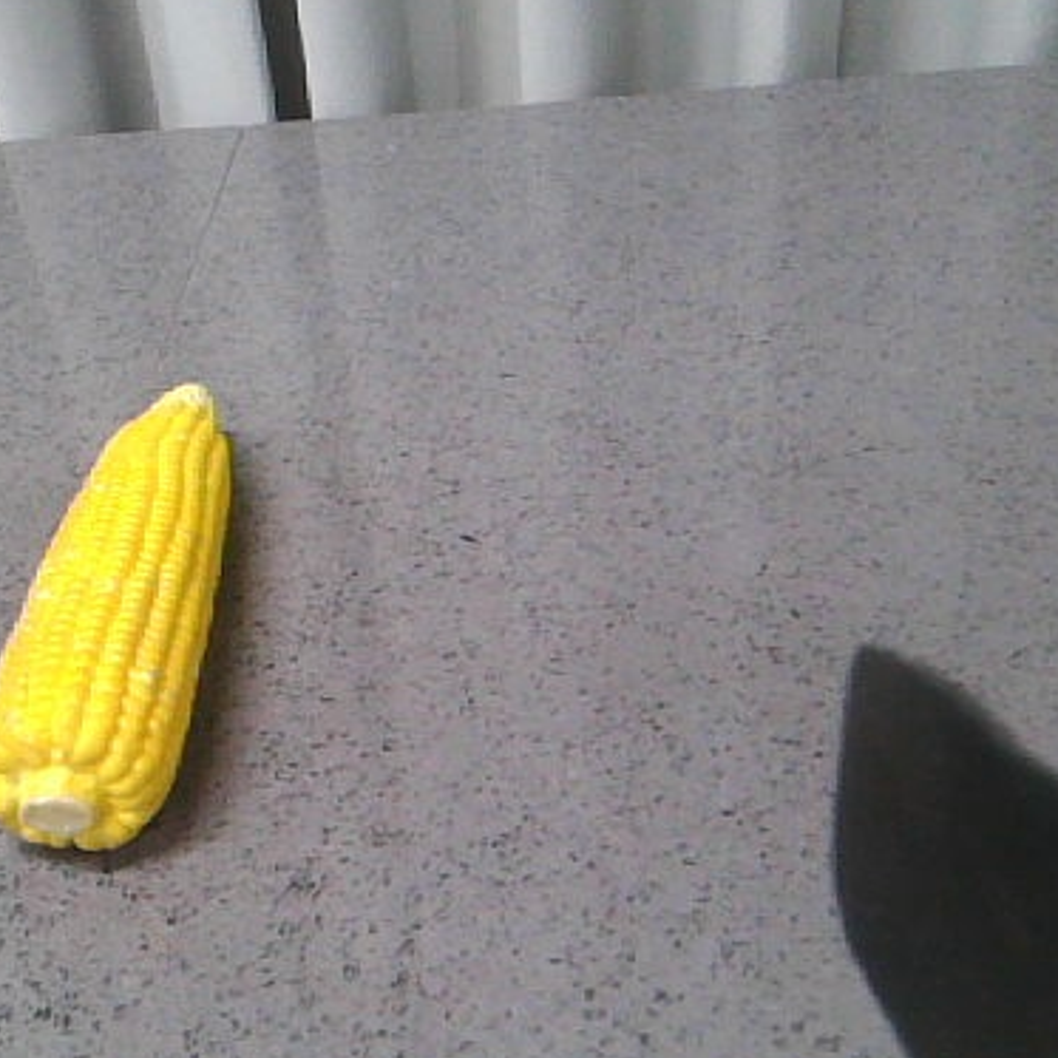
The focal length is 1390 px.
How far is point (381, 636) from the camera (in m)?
0.40
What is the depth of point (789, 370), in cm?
50.1
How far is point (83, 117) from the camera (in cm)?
77.6
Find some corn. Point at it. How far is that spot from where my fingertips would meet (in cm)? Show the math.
Where the fingertips would meet: at (418, 812), depth ≈ 11.7 cm
Corn: at (86, 710), depth ≈ 32.9 cm
Ahead = object depth - fingertip depth = 32.9 - 11.7 = 21.2 cm
Right of the fingertips ≈ -7.3 cm
Down from the fingertips ≈ 3.4 cm
Distance = sqrt(ahead^2 + right^2 + down^2) = sqrt(21.2^2 + (-7.3)^2 + 3.4^2) = 22.7 cm
